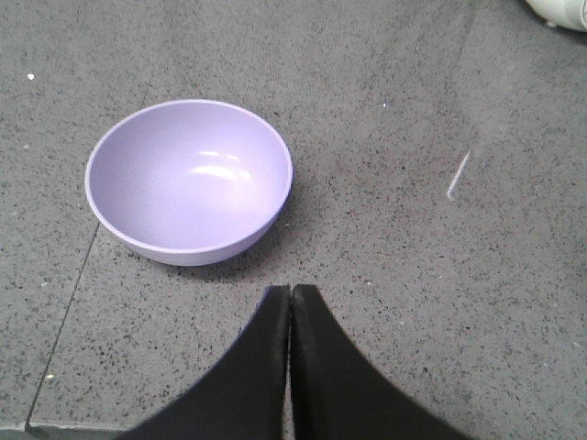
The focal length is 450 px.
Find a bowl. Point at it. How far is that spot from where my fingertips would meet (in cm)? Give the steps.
Where the fingertips would meet: at (292, 319), depth ~ 12.0 cm
Bowl: at (188, 178), depth ~ 34.9 cm
Ahead = object depth - fingertip depth = 34.9 - 12.0 = 22.9 cm
Right of the fingertips ~ -8.0 cm
Down from the fingertips ~ -5.1 cm
Distance = sqrt(ahead**2 + right**2 + down**2) = sqrt(22.9**2 + (-8.0)**2 + (-5.1)**2) = 24.8 cm
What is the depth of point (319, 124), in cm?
42.0
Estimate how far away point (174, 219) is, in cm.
33.2
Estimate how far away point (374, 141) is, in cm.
41.2
